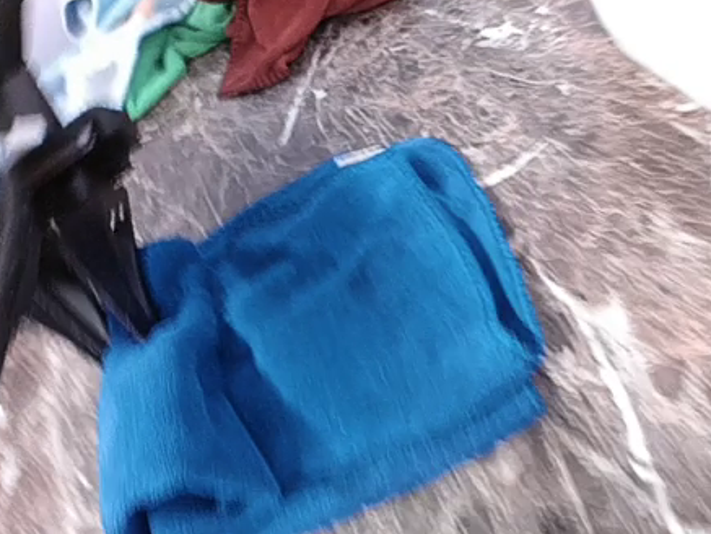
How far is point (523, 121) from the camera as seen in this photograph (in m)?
0.26

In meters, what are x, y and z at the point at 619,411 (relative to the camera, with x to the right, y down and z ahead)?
(0.092, 0.050, 0.176)

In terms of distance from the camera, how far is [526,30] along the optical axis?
296 mm

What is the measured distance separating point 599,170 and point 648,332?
0.266 ft

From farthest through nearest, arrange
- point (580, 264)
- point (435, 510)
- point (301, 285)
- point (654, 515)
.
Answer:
point (301, 285), point (580, 264), point (435, 510), point (654, 515)

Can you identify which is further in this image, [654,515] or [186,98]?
[186,98]

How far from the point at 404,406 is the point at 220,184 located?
7.06 inches

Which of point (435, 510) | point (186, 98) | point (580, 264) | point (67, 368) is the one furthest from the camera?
point (186, 98)

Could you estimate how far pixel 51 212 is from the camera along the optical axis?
0.18m

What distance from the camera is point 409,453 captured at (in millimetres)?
186

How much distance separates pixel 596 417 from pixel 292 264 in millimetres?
140

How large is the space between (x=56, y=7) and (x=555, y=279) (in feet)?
2.01

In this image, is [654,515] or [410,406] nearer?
[654,515]

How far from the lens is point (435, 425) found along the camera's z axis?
18.6 cm

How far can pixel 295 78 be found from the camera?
0.34 meters

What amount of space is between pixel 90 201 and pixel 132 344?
5.9 centimetres

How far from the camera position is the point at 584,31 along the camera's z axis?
280mm

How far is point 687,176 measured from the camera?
0.21m

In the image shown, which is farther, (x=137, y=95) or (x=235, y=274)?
(x=137, y=95)

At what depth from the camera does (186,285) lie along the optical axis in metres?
0.24

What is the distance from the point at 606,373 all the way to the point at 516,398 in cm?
3.5

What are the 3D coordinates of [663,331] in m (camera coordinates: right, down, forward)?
(0.114, 0.023, 0.184)

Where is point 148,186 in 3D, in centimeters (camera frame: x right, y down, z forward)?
(-13.2, -5.2, 33.8)
